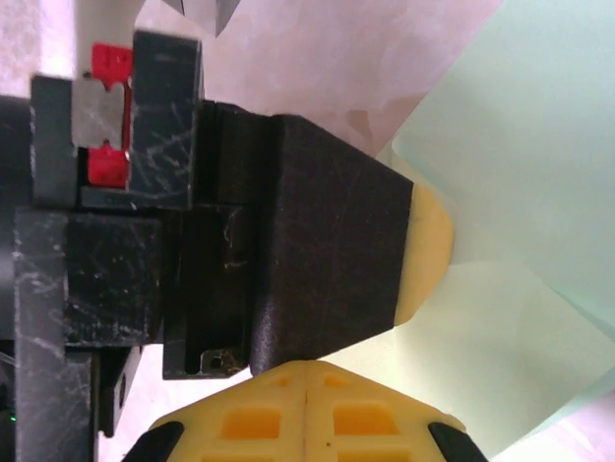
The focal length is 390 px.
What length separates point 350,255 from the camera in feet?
0.27

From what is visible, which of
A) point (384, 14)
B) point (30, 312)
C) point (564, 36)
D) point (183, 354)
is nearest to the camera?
point (30, 312)

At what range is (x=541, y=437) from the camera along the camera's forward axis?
108 mm

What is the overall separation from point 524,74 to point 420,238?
6.1 centimetres

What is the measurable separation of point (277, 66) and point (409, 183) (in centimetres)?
10.3

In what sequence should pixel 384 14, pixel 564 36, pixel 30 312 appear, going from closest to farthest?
pixel 30 312
pixel 564 36
pixel 384 14

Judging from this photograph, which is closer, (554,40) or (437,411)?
(437,411)

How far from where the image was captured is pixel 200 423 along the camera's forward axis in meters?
0.06

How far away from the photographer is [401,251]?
0.09m

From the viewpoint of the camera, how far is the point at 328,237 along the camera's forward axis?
8.1 centimetres

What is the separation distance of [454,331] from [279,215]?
0.08 m

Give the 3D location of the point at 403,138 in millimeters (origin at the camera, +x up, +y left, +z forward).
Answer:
(31, -33, 131)

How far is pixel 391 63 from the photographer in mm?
134

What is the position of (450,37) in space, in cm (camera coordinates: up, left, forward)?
(6.1, -4.5, 12.2)

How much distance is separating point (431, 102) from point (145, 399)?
0.22 meters

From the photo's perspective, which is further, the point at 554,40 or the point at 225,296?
the point at 554,40

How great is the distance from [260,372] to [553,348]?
0.263 feet

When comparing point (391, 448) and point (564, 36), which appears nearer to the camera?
point (391, 448)

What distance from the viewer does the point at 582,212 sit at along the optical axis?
0.335 feet

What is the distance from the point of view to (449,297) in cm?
12.2

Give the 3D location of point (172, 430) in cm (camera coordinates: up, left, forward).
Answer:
(-3.2, 2.1, 6.0)

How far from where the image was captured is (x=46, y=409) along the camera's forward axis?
54 mm
